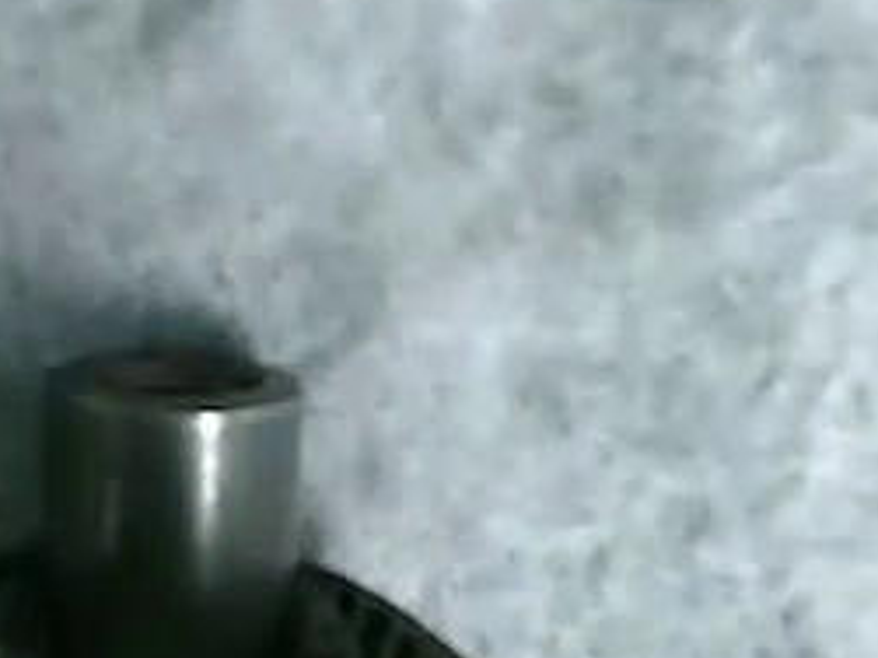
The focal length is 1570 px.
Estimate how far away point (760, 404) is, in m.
0.115
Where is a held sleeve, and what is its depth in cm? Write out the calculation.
Location: (176, 470)
Endpoints: (46, 607), (284, 619)
Apparent span = √((284 - 46)² + (619 - 607)²) = 238 px
Actual span ≈ 1.6 cm
Depth = focal length · actual span / apparent span = 1570 · 1.6 / 238 = 10.6 cm
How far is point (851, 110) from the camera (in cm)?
11.1
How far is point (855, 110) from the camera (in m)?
0.111
